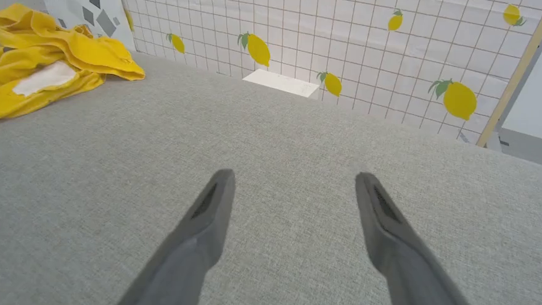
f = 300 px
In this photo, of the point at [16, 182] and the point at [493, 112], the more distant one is the point at [493, 112].
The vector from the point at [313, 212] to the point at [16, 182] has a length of 232 millimeters.
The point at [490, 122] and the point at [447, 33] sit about 250 millimeters from each other.
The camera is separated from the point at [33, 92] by 334 millimeters.
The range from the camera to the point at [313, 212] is 221 millimeters.
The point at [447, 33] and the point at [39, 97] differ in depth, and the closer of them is the point at [39, 97].
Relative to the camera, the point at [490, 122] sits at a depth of 729 millimeters.
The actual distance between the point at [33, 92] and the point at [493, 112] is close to 887 millimeters.
